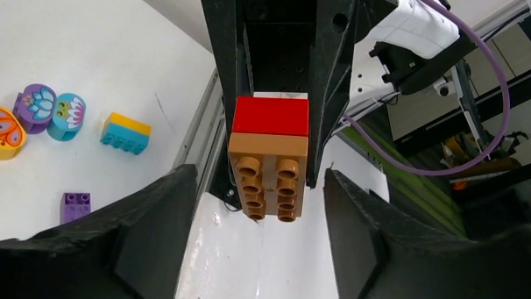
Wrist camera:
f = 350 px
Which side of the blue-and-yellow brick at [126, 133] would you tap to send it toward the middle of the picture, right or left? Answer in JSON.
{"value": "left"}

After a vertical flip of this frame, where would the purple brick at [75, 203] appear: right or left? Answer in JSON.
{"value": "left"}

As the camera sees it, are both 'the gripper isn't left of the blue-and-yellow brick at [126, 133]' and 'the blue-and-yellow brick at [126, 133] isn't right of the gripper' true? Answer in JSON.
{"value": "yes"}

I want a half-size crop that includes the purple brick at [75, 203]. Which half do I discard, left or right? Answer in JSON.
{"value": "right"}

